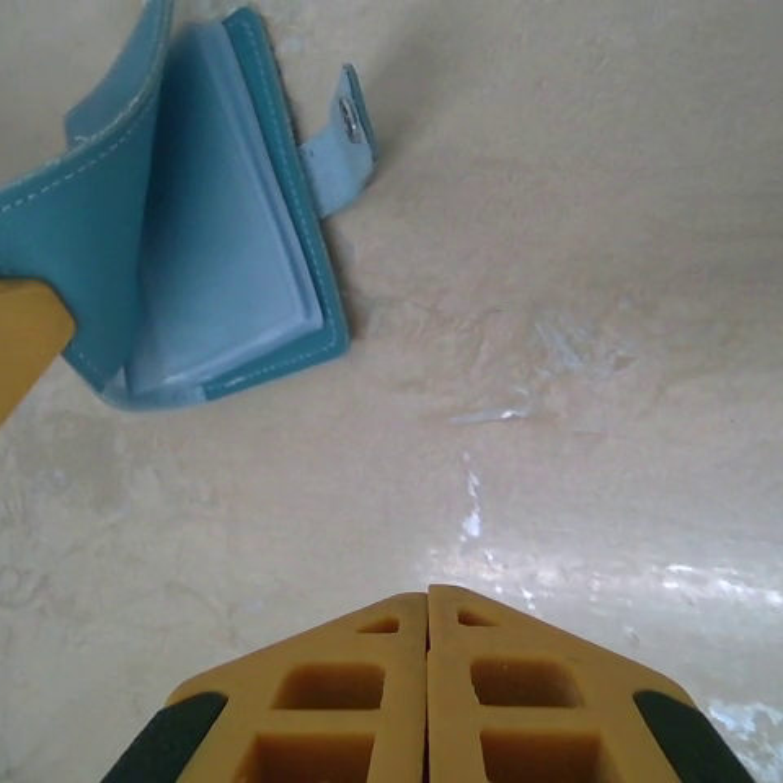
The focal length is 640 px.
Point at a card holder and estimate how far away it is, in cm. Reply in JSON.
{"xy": [172, 229], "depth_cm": 19.4}
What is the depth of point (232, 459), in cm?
22.1
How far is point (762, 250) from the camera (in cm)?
14.0
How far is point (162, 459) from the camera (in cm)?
23.7
